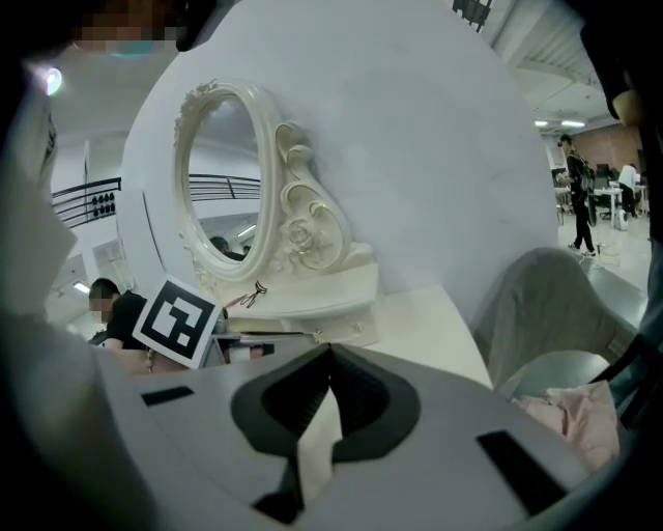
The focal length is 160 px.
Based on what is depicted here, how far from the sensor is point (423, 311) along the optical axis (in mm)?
247

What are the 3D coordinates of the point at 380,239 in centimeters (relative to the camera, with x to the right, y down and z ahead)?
(9.5, -5.2, 30.6)

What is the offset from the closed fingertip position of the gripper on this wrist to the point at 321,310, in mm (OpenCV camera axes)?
(-8, 6, 91)

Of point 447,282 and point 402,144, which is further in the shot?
point 447,282

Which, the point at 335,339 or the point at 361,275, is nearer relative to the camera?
the point at 335,339

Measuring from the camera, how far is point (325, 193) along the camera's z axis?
28.4 cm

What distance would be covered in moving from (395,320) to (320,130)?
1.330ft

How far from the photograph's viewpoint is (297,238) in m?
0.302

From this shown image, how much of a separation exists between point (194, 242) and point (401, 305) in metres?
0.705

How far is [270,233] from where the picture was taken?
1.085 feet

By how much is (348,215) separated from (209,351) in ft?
0.998

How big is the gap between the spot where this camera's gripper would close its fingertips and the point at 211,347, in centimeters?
9.8

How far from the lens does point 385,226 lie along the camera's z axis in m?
0.295

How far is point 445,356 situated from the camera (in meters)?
0.154

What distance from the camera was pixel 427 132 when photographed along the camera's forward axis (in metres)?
0.211

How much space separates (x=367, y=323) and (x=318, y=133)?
0.372 metres

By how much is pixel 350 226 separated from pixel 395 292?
0.176 m

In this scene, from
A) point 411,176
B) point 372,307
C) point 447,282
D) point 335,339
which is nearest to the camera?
point 372,307

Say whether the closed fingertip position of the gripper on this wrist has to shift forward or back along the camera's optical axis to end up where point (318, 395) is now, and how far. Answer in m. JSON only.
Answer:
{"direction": "back", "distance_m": 0.020}

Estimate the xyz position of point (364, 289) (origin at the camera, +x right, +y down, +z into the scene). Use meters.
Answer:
(0.041, 0.034, 0.208)

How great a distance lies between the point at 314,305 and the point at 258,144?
345mm

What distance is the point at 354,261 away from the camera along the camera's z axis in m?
0.303

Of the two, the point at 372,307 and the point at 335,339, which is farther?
the point at 335,339

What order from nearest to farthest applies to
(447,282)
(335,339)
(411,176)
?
(335,339)
(411,176)
(447,282)

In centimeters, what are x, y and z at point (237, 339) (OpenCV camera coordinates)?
(-9.2, 7.2, 12.8)

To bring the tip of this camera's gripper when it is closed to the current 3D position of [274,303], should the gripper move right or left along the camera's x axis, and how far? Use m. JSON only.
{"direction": "left", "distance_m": 0.108}

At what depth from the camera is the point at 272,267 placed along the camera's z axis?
0.377 metres
